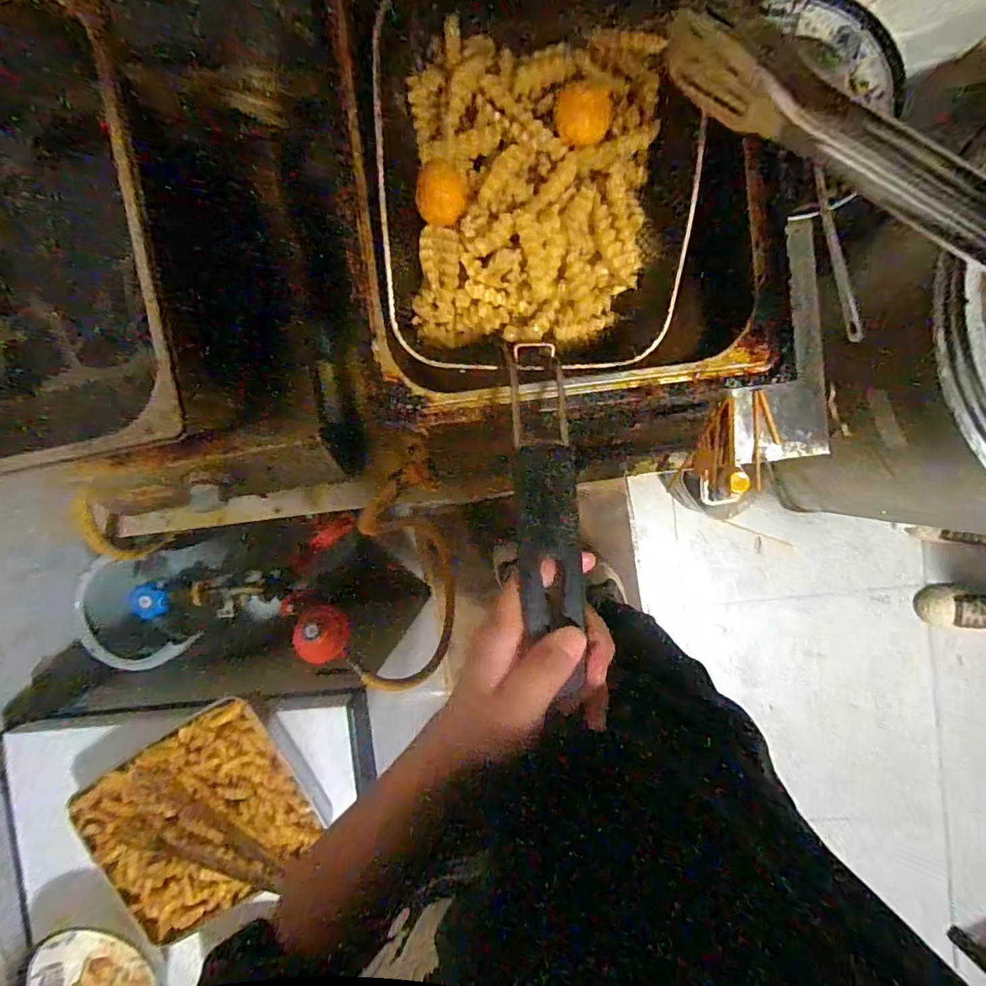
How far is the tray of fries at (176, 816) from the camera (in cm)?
73.8
